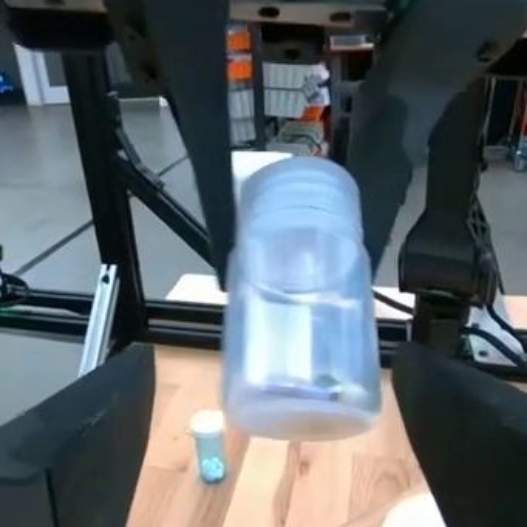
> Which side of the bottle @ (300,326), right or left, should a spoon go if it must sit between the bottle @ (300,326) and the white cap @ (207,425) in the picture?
left
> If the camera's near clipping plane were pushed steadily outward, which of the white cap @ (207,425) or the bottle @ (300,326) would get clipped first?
the bottle
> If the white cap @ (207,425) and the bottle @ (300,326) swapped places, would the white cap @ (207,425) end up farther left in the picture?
no
